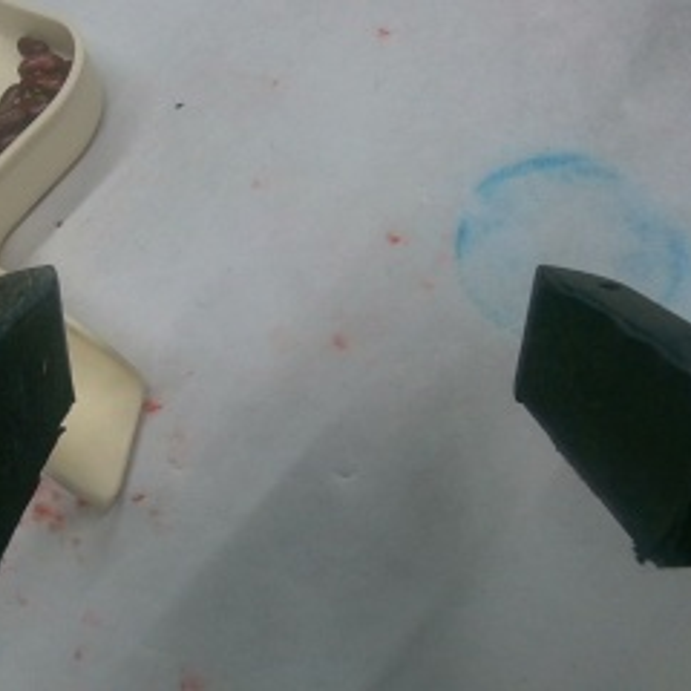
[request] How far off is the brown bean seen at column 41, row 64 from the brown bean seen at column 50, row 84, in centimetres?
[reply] 1
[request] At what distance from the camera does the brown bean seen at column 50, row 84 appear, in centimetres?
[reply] 20
